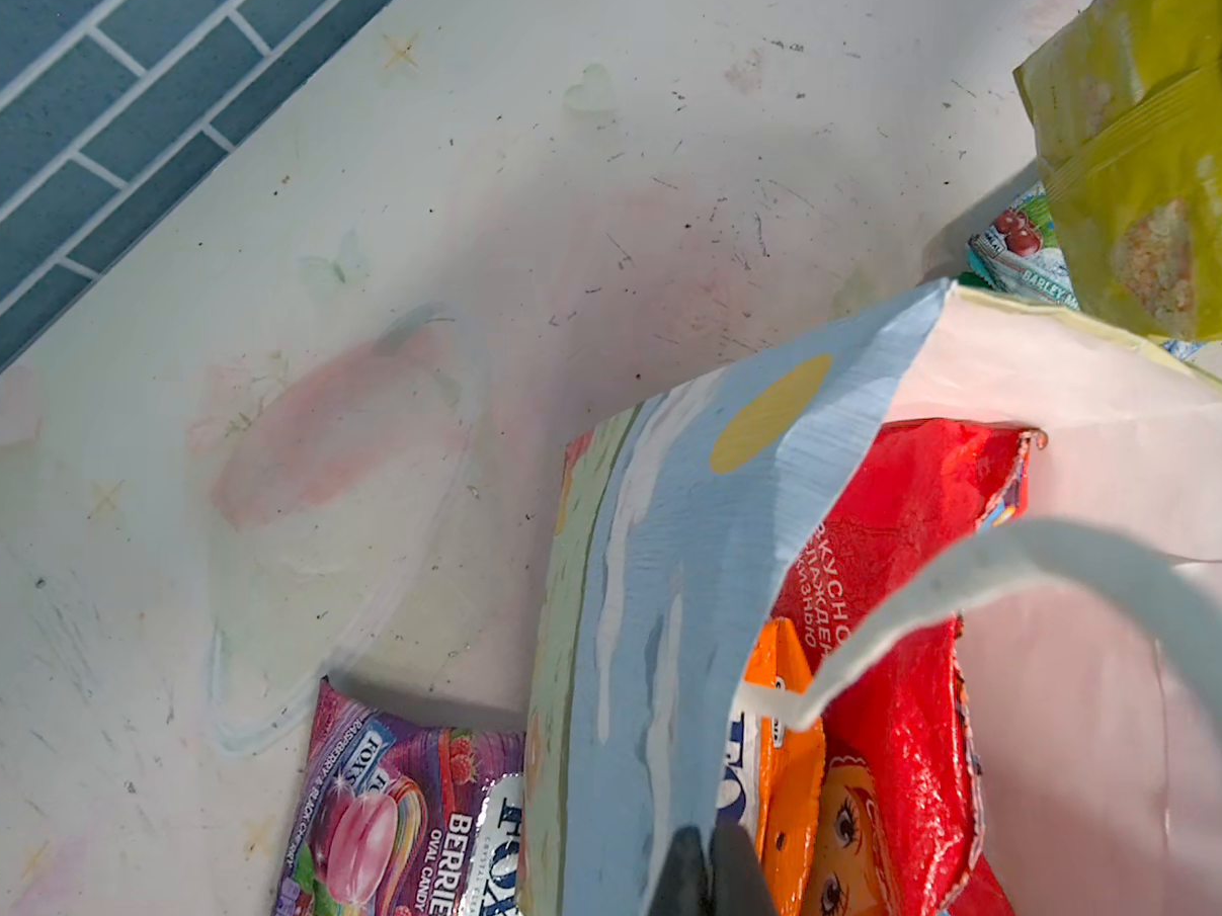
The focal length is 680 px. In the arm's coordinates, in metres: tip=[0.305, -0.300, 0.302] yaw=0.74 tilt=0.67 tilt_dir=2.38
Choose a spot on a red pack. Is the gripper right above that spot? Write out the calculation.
Red pack: pixel (935, 484)
Where the gripper would land: (727, 672)
Gap right in the picture ≈ 0.068 m
Gap up in the picture ≈ 0.066 m
Picture right, in the arm's axes = (cos(yaw), sin(yaw)) = (cos(0.74), sin(0.74)) = (0.738, 0.674)
Picture up, in the arm's axes = (-sin(yaw), cos(yaw)) = (-0.674, 0.738)
Move = gap right × picture right + gap up × picture up = 0.068 × (0.738, 0.674) + 0.066 × (-0.674, 0.738) = (0.006, 0.095) m
Target = tip + move = (0.305, -0.300) + (0.006, 0.095) = (0.311, -0.205) m
Length of the move = √(0.006² + 0.095²) = 0.095 m
Lined up (within 0.02 m)? 0.095 ≥ 0.02, so no
